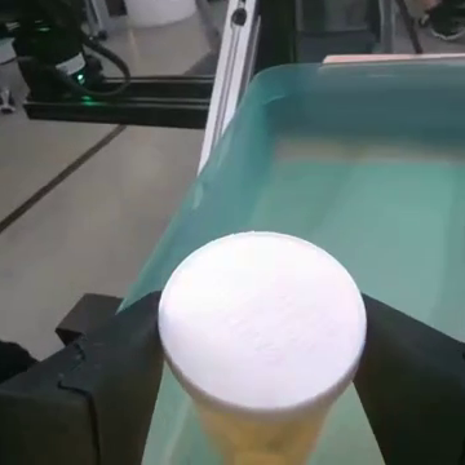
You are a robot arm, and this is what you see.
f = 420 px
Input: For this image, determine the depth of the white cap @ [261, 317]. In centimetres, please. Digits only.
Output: 8.6
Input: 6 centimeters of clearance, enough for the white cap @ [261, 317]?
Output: Yes.
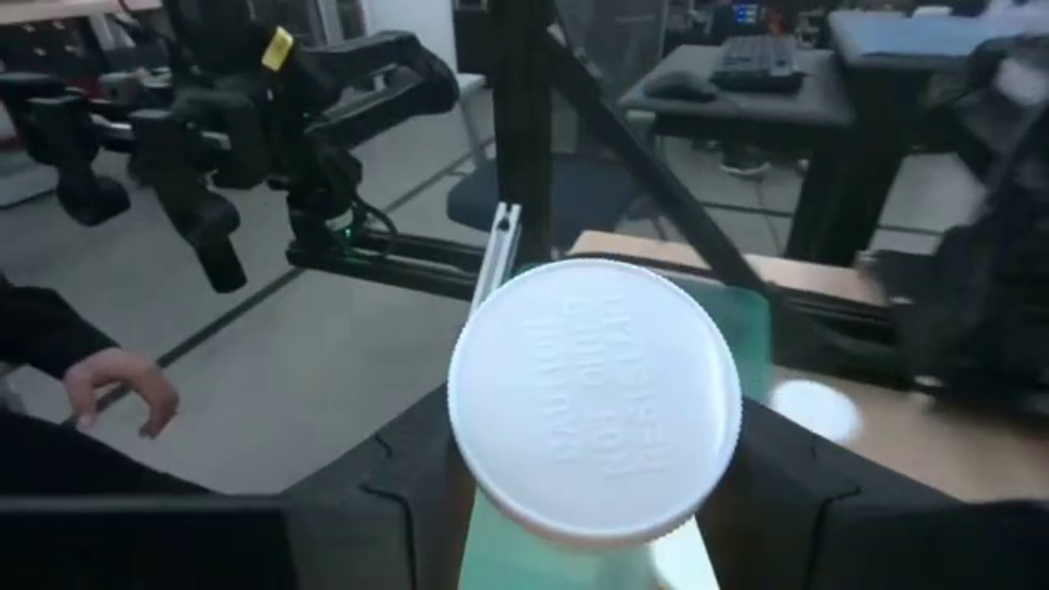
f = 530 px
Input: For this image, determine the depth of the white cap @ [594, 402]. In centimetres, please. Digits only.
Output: 7.6
